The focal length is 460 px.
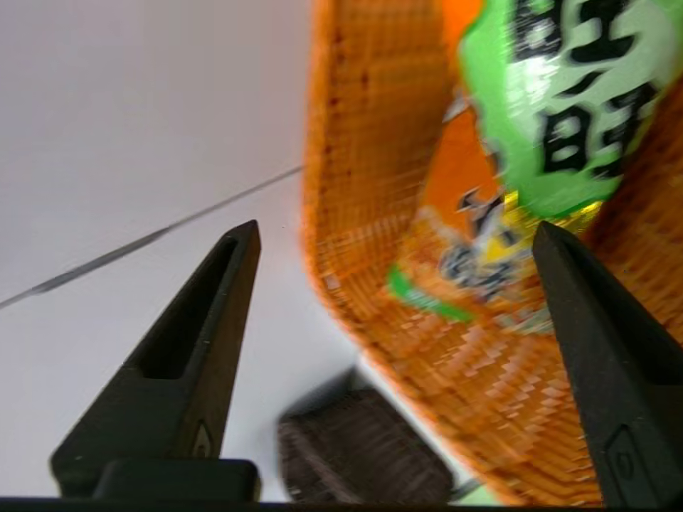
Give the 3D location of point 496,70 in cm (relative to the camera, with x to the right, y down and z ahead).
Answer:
(4.1, -4.9, 12.1)

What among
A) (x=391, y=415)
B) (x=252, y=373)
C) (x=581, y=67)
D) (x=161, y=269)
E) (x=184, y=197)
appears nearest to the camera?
(x=581, y=67)

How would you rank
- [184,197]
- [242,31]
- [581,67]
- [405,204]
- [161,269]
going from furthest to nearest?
[405,204] > [161,269] > [184,197] > [242,31] > [581,67]

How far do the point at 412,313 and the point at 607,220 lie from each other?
0.353ft

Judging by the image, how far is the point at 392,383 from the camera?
0.798 feet

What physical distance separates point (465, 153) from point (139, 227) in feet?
0.412

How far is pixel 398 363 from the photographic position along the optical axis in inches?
9.54

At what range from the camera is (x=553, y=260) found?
0.108 m

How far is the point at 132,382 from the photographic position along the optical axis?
2.89 inches

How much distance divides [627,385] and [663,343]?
12mm

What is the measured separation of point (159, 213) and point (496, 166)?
126 mm

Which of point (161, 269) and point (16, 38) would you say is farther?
point (161, 269)

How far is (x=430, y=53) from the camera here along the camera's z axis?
0.595ft

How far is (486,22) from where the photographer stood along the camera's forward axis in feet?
0.387

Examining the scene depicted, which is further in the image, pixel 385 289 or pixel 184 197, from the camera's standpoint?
pixel 385 289

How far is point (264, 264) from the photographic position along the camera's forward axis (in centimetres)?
25.6

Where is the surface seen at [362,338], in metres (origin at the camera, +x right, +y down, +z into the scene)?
(0.012, 0.045, 0.252)

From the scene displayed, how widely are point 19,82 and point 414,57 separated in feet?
0.428

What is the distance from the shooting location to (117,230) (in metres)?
0.174

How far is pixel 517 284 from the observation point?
0.159 meters

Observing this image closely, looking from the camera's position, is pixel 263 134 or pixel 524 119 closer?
pixel 524 119

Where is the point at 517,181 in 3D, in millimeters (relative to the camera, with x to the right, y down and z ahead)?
(51, -21, 131)

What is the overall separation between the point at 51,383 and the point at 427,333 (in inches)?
7.19
